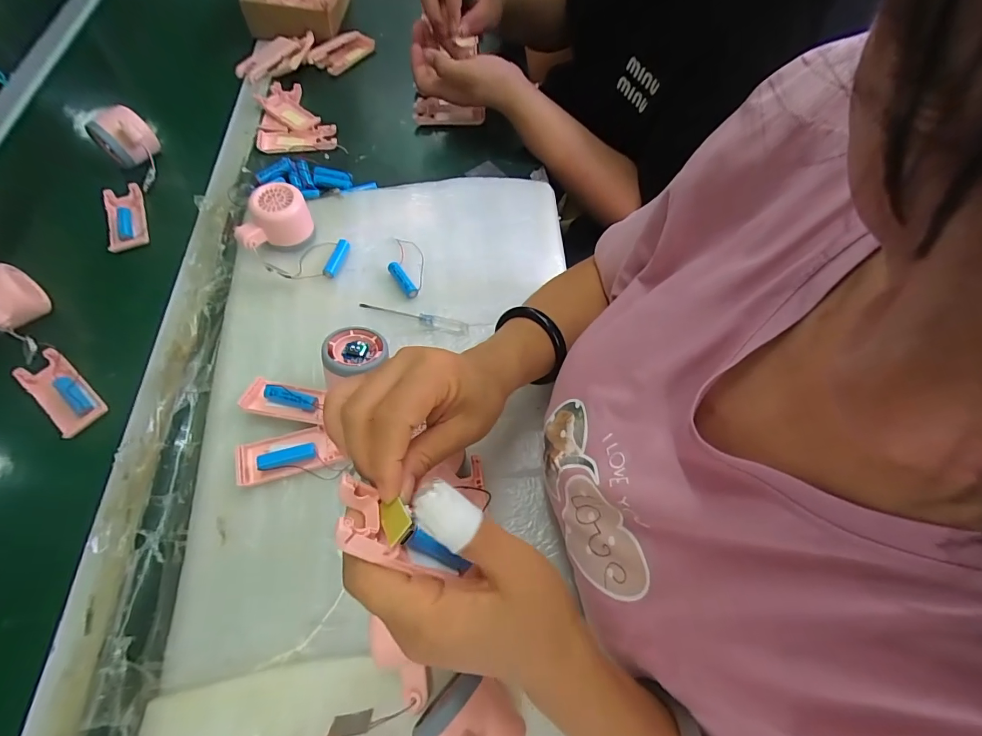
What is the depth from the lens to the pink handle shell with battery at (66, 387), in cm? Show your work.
Opposite edges: (42, 350), (98, 419)
Real size across the view ≈ 8.6 cm
Size in pixels = √((98 − 42)² + (419 − 350)²) = 89 px
Focal length ≈ 420 px
Depth = focal length × real size / size in pixels = 420 × 8.6 / 89 = 40.6 cm
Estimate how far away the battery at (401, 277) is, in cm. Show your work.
Opposite edges: (389, 262), (415, 297)
Real size across the view ≈ 4.8 cm
Size in pixels = √((415 − 389)² + (297 − 262)²) = 44 px
Depth = focal length × real size / size in pixels = 420 × 4.8 / 44 = 45.8 cm
